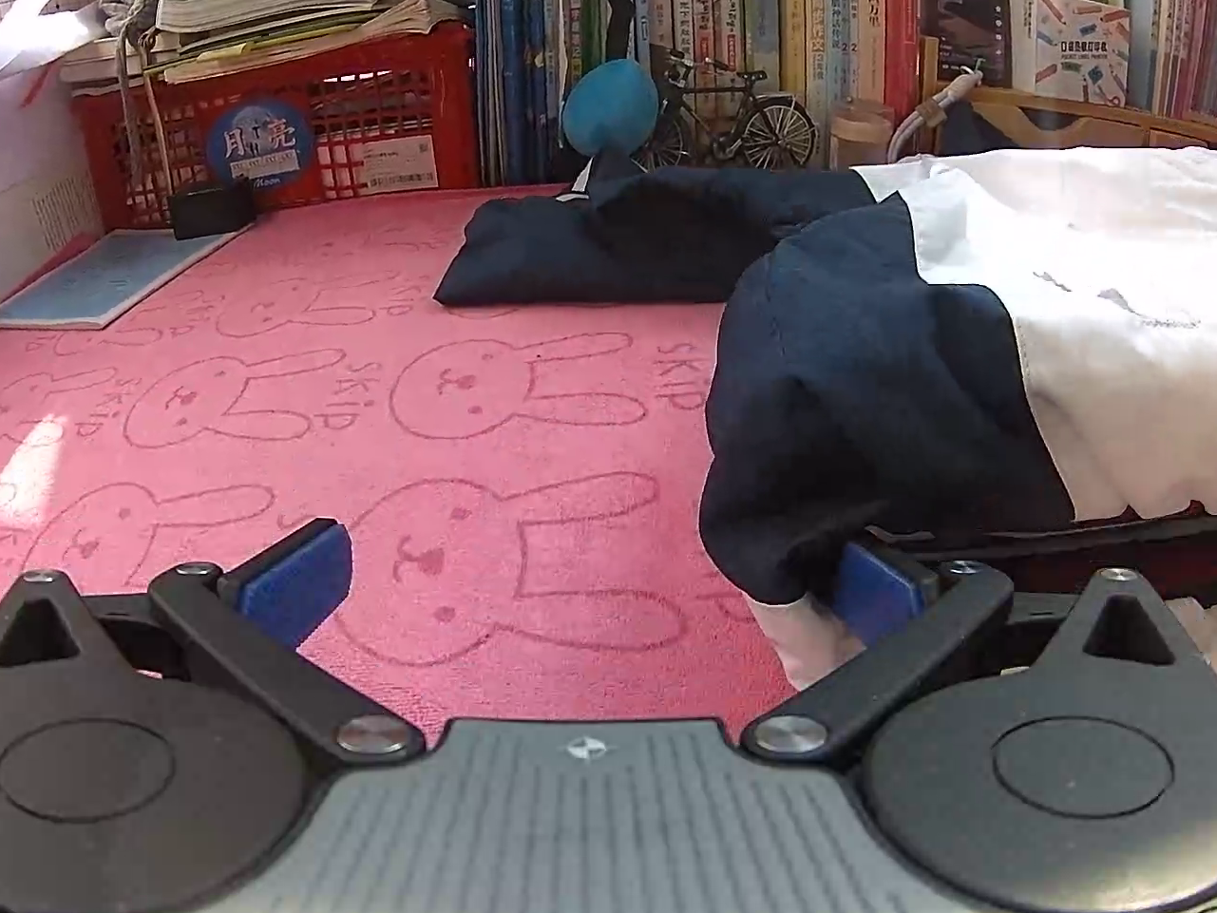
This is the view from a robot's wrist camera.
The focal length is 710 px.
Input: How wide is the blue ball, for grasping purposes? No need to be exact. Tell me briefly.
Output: 7 centimeters wide.
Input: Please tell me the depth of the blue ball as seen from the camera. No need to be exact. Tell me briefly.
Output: 49 centimeters.
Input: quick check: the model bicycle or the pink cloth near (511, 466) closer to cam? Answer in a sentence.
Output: The pink cloth sits closer.
